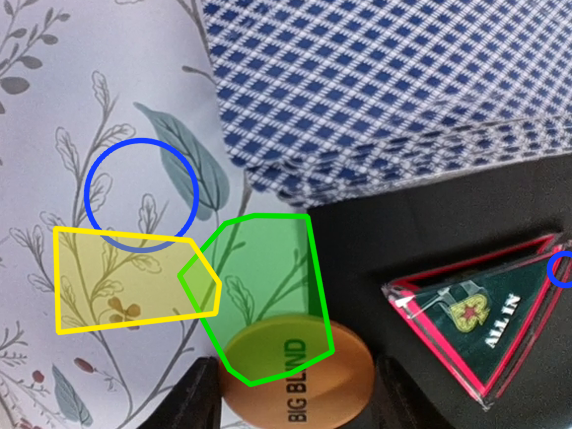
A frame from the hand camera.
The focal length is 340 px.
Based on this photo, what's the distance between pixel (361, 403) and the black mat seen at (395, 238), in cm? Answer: ~5.4 cm
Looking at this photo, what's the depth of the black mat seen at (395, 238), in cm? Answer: Roughly 8.5 cm.
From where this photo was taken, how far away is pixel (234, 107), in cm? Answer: 5.6 cm or so.
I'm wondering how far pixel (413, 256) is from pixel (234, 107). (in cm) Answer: It comes to 6.1 cm.
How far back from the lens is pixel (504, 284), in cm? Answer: About 8.4 cm from the camera.
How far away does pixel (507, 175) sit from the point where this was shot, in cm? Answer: About 8.1 cm from the camera.
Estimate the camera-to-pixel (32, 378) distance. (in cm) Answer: It's 10.1 cm away.
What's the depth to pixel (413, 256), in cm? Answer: Roughly 8.7 cm.
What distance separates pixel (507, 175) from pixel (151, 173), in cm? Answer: My estimate is 9.8 cm.
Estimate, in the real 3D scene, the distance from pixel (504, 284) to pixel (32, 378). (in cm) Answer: roughly 17.7 cm
